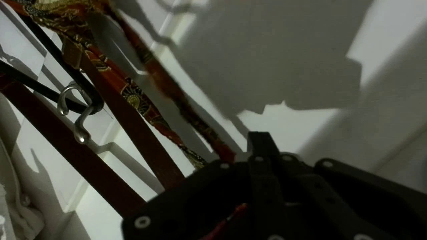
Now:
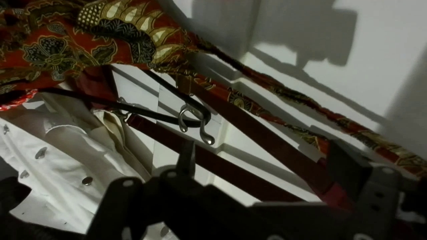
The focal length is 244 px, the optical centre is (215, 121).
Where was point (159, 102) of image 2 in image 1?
[44, 65]
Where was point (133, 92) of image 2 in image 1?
[15, 41]
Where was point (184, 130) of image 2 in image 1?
[63, 112]
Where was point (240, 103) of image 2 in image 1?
[134, 102]
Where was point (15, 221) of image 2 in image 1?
out of view
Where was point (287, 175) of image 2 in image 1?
hidden
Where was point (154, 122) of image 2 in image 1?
[31, 90]
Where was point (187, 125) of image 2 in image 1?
[69, 108]
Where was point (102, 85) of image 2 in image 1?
out of view
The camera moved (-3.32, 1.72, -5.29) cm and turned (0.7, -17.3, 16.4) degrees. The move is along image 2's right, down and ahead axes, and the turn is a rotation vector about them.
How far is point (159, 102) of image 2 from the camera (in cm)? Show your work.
Same point in image 1: (44, 65)
Lens distortion: small
Without the rotation = (44, 65) rotated by (-0.7, 17.3, -16.4) degrees = (130, 110)
Disparity in x = 130 - 159 = -29 px
Pixels from centre = 130 - 215 = -85 px
Depth = (focal length × move right - pixels from centre × move ahead) / disparity = (244 × (-3.32) - (-85) × (-5.29)) / (-29) = (-810.08 - 449.65) / (-29) = -1259.73 / (-29) = 43.4 cm
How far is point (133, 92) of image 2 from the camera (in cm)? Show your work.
Same point in image 1: (15, 41)
Lens distortion: small
Without the rotation = (15, 41) rotated by (-0.7, 17.3, -16.4) degrees = (105, 98)
Disparity in x = 105 - 133 = -28 px
Pixels from centre = 105 - 215 = -110 px
Depth = (focal length × move right - pixels from centre × move ahead) / disparity = (244 × (-3.32) - (-110) × (-5.29)) / (-28) = (-810.08 - 581.9) / (-28) = -1391.98 / (-28) = 49.7 cm
